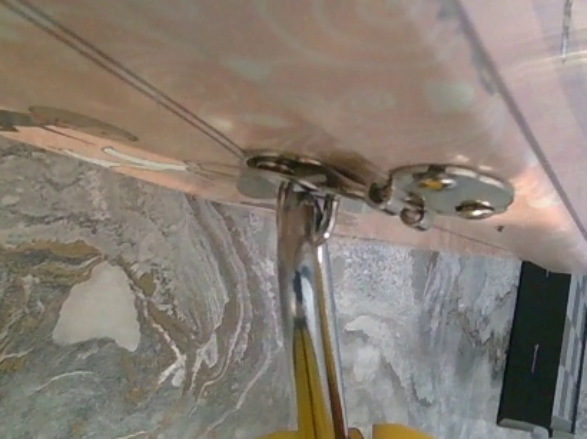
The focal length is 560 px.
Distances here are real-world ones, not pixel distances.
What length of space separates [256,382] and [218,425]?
18 millimetres

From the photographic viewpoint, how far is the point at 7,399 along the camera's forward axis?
0.102 meters

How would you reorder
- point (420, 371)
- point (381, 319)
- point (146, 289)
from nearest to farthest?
point (146, 289), point (381, 319), point (420, 371)

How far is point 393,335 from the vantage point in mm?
246

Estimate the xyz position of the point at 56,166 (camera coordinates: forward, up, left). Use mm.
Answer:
(108, 10, 44)

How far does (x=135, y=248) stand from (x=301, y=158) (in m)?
0.064

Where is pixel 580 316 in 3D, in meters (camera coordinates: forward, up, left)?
(0.513, -0.093, -0.274)

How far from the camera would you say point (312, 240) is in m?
0.069

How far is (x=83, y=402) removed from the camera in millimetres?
115

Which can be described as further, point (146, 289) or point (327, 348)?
point (146, 289)

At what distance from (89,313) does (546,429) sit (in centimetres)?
40.5

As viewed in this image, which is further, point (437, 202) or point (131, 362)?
point (131, 362)

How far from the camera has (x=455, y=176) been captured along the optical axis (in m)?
0.063

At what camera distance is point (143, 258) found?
126 mm

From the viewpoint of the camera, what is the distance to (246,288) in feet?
0.517

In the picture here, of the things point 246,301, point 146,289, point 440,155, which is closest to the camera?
point 440,155

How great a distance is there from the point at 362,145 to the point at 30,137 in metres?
0.062

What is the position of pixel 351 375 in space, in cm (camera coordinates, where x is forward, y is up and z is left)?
(21.4, -6.0, -2.3)

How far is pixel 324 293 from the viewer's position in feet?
0.229

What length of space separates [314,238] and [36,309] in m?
0.063

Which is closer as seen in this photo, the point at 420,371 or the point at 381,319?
the point at 381,319

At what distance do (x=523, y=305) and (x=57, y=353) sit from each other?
1.369 feet

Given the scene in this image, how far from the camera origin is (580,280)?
1.606 ft
